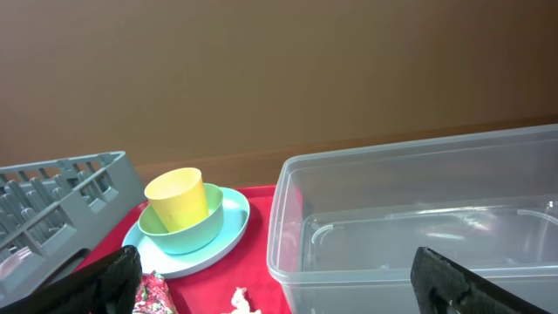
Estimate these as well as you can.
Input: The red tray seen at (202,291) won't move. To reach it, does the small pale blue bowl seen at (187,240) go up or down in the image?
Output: down
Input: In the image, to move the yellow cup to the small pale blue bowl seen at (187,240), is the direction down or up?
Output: down
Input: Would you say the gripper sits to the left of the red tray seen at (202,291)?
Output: No.
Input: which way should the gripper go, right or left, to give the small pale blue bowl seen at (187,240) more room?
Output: right
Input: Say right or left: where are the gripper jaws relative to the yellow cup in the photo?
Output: right
